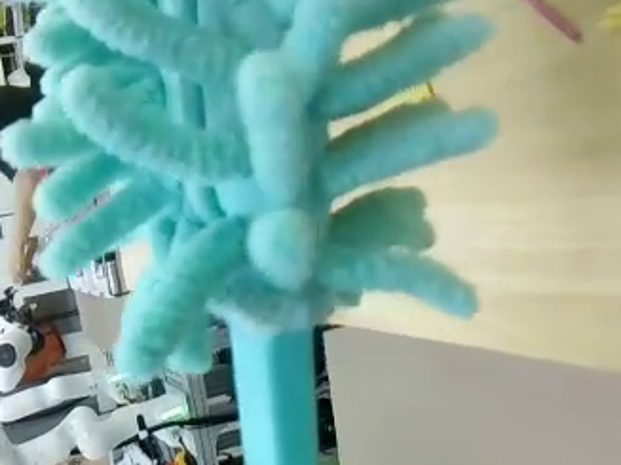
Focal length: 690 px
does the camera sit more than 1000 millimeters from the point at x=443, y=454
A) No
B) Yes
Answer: A)
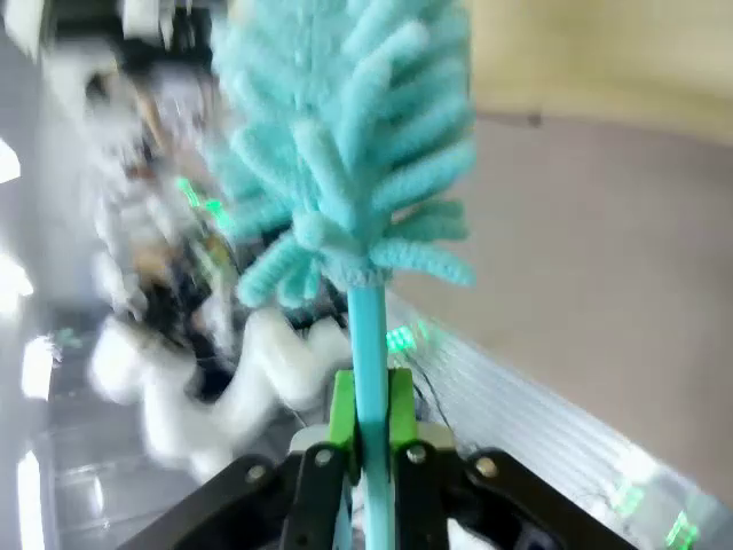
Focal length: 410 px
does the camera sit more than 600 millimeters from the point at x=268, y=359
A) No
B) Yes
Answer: B)
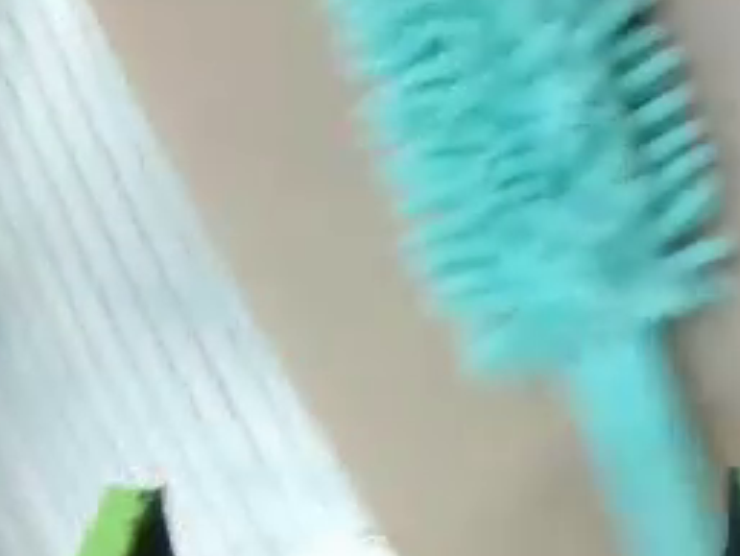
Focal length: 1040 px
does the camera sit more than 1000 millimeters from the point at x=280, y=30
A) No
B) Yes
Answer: A)
